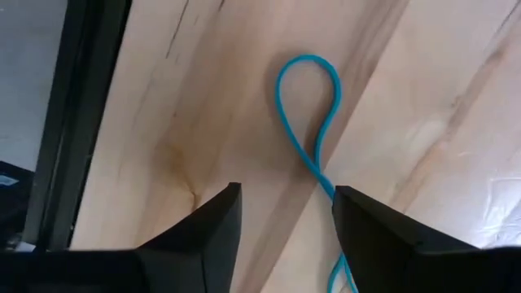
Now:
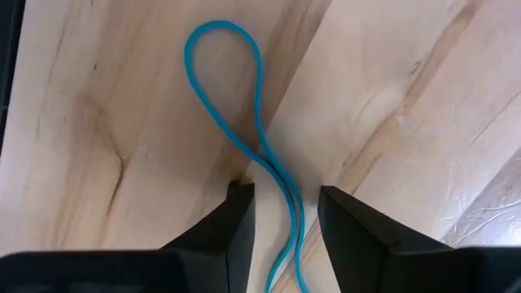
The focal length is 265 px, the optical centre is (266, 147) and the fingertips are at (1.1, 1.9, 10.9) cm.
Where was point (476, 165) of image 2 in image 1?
[511, 180]
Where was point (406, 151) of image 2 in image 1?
[450, 172]
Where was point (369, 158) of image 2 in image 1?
[418, 180]
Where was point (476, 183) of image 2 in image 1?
[512, 195]
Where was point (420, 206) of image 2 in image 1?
[463, 218]
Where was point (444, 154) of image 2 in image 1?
[484, 171]
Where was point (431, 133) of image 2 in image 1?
[471, 154]
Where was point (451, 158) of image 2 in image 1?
[490, 175]
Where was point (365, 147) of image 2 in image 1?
[414, 171]
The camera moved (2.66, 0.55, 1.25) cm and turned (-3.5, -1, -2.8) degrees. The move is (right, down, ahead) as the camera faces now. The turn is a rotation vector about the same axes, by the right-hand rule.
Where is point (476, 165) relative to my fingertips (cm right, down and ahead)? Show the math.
Same point in image 1: (511, 180)
Lens distortion: small
Without the rotation = (511, 180) rotated by (3.5, 1, 2.8) degrees = (516, 176)
Disparity in x = 516 − 476 = 40 px
Pixels from centre = 516 − 266 = 250 px
Depth = (focal length × move right − pixels from centre × move ahead) ÷ disparity = (265 × 2.66 − 250 × 1.25) ÷ 40 = (704.9 − 312.5) ÷ 40 = 392.4 ÷ 40 = 9.8 cm
Right of the camera = (x − centre x) × depth ÷ focal length = (476 − 266) × 9.8 ÷ 265 = 7.8 cm
Down from the camera = (y − centre y) × depth ÷ focal length = (165 − 147) × 9.8 ÷ 265 = 0.7 cm
From the fingertips = (right, down, depth) − fingertips = (7.8, 0.7, 9.8) − (1.1, 1.9, 10.9) = (6.7, -1.2, -1.1) cm
Between the fingers? no
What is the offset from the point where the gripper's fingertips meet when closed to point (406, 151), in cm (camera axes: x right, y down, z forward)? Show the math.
Same point in image 1: (450, 172)
Lens distortion: small
Without the rotation = (450, 172) rotated by (3.5, 1, 2.8) degrees = (455, 165)
Disparity in x = 455 − 406 = 49 px
Pixels from centre = 455 − 266 = 189 px
Depth = (focal length × move right − pixels from centre × move ahead) ÷ disparity = (265 × 2.66 − 189 × 1.25) ÷ 49 = (704.9 − 236.25) ÷ 49 = 468.65 ÷ 49 = 9.6 cm
Right of the camera = (x − centre x) × depth ÷ focal length = (406 − 266) × 9.6 ÷ 265 = 5.1 cm
Down from the camera = (y − centre y) × depth ÷ focal length = (151 − 147) × 9.6 ÷ 265 = 0.1 cm
From the fingertips = (right, down, depth) − fingertips = (5.1, 0.1, 9.6) − (1.1, 1.9, 10.9) = (4.0, -1.8, -1.3) cm
Between the fingers? no
